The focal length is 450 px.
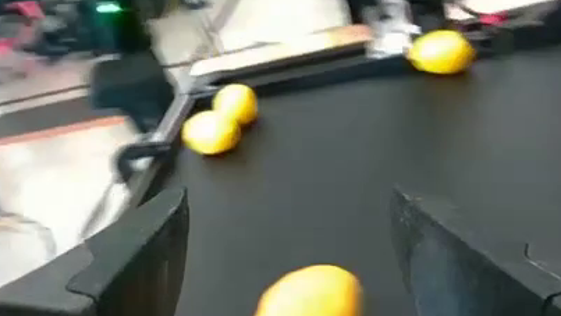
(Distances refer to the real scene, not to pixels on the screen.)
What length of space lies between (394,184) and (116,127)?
8.356ft

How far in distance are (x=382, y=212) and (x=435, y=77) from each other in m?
0.238

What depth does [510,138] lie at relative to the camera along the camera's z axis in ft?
1.513

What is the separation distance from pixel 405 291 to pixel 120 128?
2605 millimetres

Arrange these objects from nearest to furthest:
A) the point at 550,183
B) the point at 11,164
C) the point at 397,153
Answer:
the point at 550,183 < the point at 397,153 < the point at 11,164

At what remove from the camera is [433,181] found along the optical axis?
0.446 meters

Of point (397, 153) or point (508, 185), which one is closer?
point (508, 185)

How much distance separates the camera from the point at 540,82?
51.5 centimetres

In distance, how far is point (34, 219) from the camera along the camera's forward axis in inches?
86.32

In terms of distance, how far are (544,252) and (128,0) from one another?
1.300 feet

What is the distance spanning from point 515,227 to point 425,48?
0.924ft

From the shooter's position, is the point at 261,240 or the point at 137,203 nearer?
the point at 261,240

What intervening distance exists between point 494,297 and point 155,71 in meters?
0.354

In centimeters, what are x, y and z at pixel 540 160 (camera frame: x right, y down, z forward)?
(23.8, 0.2, 42.9)

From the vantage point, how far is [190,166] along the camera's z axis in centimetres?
58.6

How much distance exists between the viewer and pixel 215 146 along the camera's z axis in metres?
0.578

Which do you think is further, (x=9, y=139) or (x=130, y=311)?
(x=9, y=139)

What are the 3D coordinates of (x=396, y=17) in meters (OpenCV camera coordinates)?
(0.179, -0.219, 0.699)

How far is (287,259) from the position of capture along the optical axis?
422mm

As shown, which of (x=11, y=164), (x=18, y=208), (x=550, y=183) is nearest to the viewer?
(x=550, y=183)

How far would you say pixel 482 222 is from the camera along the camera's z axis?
39.5 cm

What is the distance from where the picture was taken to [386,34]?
67.1cm

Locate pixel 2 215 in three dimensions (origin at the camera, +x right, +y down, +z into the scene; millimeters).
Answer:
(-1480, 304, 2312)
